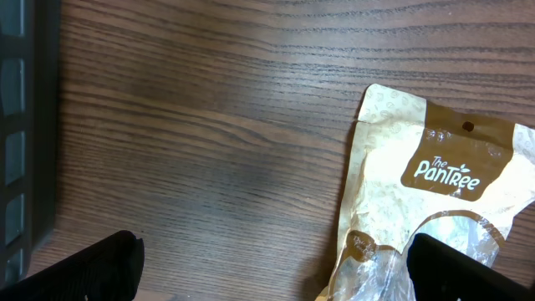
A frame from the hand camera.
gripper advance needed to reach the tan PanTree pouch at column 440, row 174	10 cm.
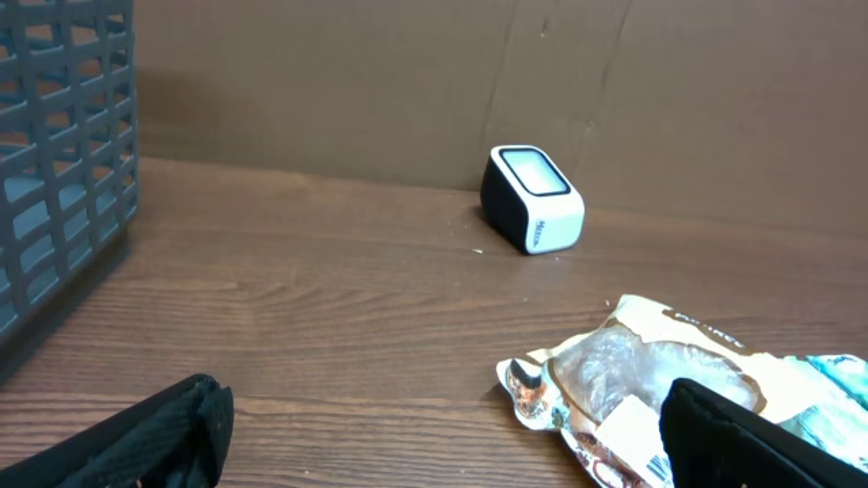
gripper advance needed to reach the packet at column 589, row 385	16 cm.
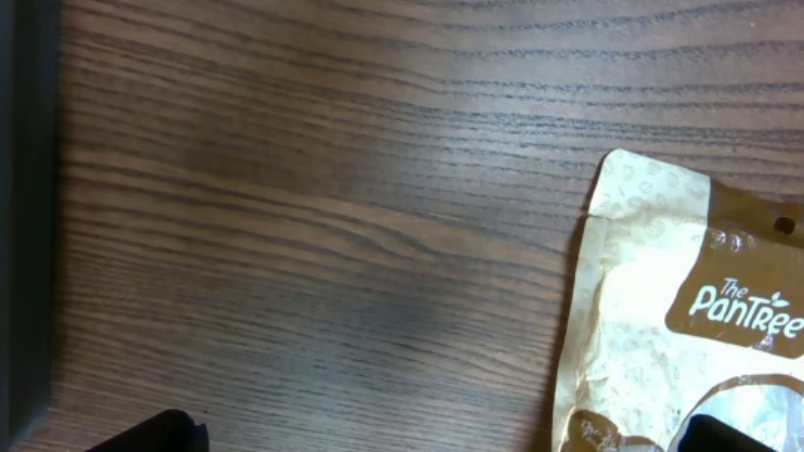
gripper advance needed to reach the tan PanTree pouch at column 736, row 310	10 cm.
